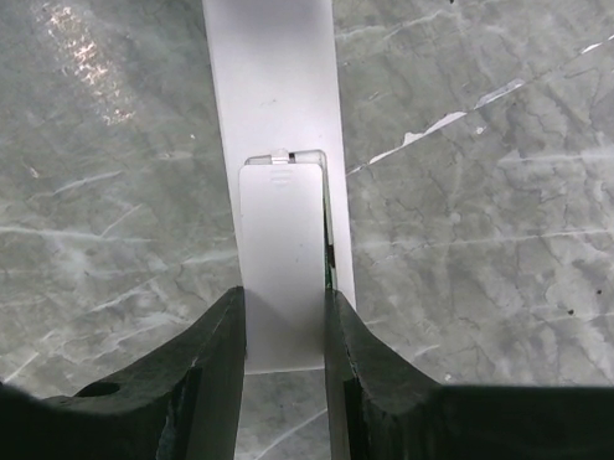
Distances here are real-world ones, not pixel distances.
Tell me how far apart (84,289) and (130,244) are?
0.023m

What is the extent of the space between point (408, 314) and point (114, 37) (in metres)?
0.138

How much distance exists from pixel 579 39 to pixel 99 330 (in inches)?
7.64

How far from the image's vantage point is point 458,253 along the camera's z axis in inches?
7.08

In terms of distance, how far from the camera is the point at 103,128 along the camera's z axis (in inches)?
6.13

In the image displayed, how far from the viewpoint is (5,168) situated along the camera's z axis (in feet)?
0.510

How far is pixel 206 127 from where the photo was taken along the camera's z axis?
0.521ft

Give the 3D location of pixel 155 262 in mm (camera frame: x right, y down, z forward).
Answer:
(-53, 11, 168)

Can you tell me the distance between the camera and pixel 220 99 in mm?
136

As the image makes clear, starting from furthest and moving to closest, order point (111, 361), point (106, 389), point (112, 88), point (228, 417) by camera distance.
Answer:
point (111, 361) → point (112, 88) → point (228, 417) → point (106, 389)

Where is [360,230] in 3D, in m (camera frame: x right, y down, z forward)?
(0.019, 0.000, 0.173)

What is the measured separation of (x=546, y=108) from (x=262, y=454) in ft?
0.551

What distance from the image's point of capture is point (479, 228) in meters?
0.178

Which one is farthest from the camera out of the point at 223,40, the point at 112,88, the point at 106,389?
the point at 112,88

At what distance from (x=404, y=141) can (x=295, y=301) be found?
0.067 metres

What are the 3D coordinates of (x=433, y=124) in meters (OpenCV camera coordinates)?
(0.043, -0.036, 0.167)

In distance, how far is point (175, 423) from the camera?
6.3 centimetres

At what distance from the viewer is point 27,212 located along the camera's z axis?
16.0cm

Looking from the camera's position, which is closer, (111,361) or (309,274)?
(309,274)

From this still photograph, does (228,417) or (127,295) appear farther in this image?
(127,295)

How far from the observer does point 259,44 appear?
13.3cm

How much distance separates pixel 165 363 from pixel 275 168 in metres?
0.067

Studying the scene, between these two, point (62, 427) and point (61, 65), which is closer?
point (62, 427)
